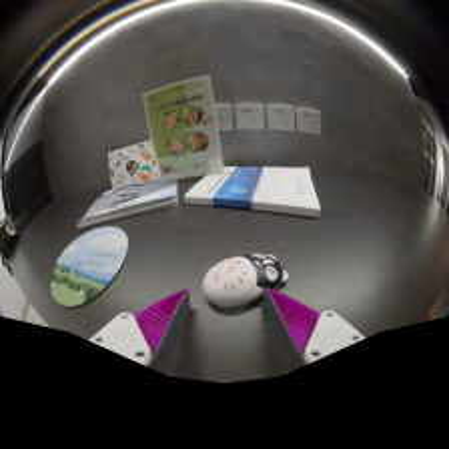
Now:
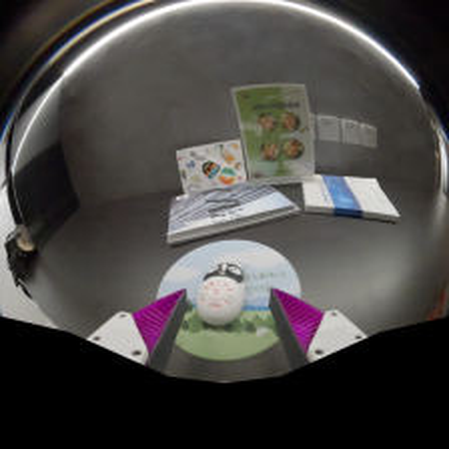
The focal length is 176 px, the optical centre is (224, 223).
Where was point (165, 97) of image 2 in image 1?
[105, 107]
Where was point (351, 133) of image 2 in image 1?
[282, 118]
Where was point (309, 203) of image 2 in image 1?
[189, 194]
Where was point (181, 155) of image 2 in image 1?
[111, 156]
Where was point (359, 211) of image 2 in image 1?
[246, 202]
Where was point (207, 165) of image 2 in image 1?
[129, 163]
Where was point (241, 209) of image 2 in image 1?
[133, 201]
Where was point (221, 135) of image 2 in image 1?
[144, 135]
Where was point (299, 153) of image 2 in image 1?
[204, 145]
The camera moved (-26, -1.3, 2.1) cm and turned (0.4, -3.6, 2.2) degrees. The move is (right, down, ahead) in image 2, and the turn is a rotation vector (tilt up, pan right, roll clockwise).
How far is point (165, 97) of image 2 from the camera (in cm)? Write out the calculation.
In image 1: (105, 107)
Lens distortion: too large to triangulate
Depth by eye ≈ 45.2 cm
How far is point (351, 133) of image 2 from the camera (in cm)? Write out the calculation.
In image 1: (282, 118)
Lens distortion: too large to triangulate
Depth by eye ≈ 44.0 cm
